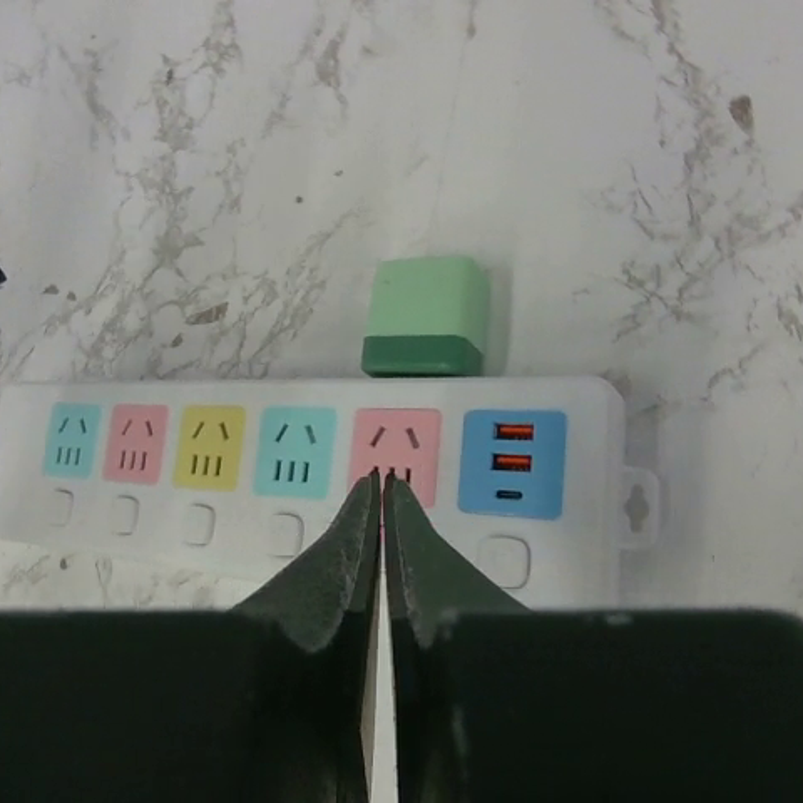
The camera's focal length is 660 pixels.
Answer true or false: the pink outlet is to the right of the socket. true
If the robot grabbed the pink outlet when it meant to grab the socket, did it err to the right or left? right
